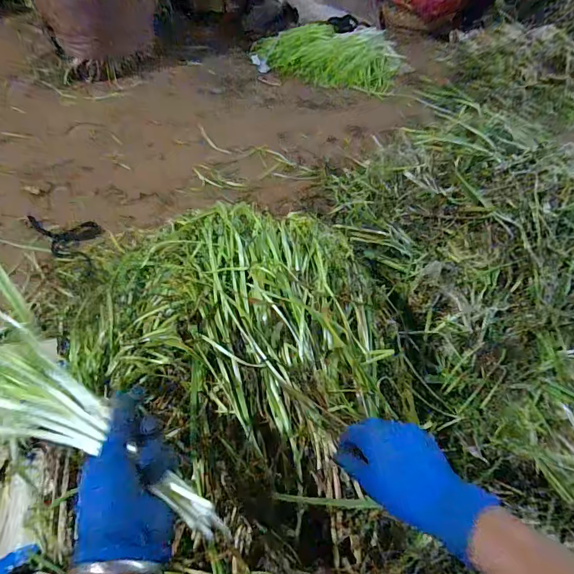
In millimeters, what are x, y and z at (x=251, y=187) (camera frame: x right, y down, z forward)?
(-105, -298, 1154)

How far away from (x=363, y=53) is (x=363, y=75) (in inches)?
5.23

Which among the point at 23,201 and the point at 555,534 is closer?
the point at 555,534

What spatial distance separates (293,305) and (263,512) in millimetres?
243

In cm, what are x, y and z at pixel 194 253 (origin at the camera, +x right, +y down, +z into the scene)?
(-14.5, -5.2, 60.5)

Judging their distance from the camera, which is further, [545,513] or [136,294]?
[545,513]

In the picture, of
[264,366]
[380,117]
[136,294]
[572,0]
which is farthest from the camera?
[572,0]

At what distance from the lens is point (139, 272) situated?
24.75 inches

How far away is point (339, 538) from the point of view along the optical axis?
0.414 m

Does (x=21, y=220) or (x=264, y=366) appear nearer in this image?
(x=264, y=366)

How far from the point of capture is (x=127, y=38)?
1530mm

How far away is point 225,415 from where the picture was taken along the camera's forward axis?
479mm

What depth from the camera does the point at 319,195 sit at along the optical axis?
45.64 inches

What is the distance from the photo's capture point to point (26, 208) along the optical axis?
1.037 metres

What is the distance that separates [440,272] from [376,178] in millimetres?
384

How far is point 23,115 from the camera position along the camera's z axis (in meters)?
1.306

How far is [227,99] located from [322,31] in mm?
559

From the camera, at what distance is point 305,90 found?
5.162ft

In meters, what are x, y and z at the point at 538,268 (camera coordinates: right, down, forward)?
(0.558, -0.040, 0.855)

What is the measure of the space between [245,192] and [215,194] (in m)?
0.088

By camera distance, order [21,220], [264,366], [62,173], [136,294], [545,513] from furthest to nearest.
[62,173] → [21,220] → [545,513] → [136,294] → [264,366]

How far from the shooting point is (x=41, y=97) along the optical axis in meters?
1.384

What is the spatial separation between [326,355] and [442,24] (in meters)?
2.128
